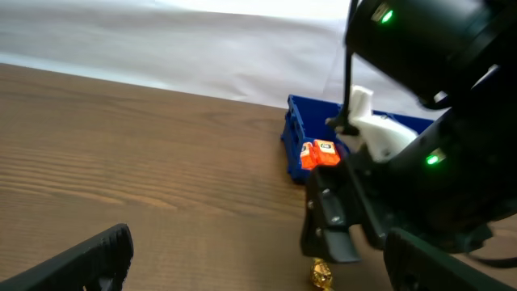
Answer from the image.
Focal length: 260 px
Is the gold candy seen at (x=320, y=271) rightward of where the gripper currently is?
Yes.
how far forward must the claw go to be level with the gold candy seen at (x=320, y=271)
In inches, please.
Around 4.4 in forward.
